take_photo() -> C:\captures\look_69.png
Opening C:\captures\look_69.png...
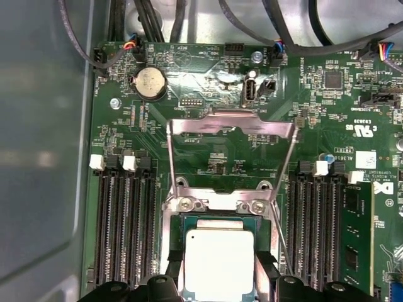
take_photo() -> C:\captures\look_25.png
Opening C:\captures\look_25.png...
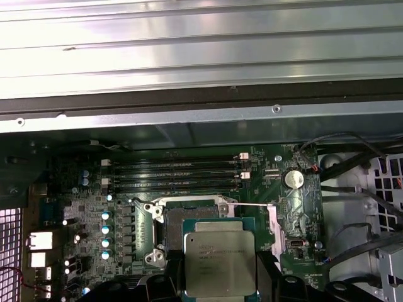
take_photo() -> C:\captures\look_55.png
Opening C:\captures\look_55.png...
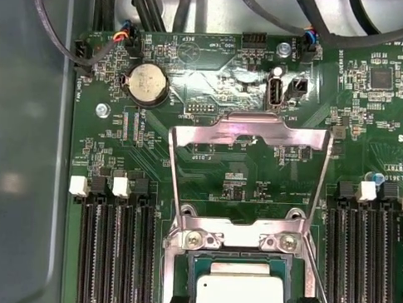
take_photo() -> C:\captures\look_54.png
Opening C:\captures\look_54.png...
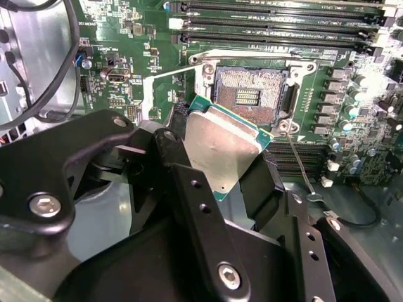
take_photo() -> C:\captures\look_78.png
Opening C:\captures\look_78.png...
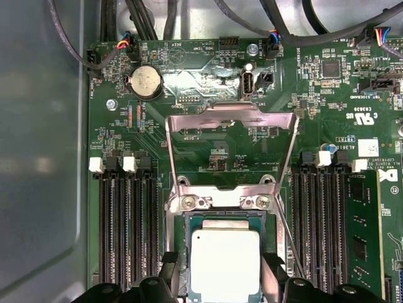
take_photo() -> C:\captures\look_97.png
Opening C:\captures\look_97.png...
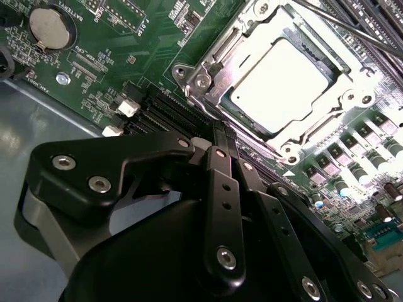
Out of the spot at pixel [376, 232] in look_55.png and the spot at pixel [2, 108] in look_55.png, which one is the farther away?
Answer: The spot at pixel [376, 232] in look_55.png, it's more distant.
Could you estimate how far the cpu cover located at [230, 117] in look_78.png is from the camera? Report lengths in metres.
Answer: The cpu cover located at [230, 117] in look_78.png sits about 0.112 m away.
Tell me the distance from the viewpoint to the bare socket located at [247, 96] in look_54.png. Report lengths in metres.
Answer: Somewhere near 0.238 m.
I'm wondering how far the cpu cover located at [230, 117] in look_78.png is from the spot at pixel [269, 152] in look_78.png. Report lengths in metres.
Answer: The distance is about 0.061 m.
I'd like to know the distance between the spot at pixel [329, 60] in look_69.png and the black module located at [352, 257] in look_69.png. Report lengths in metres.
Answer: Approximately 0.126 m.
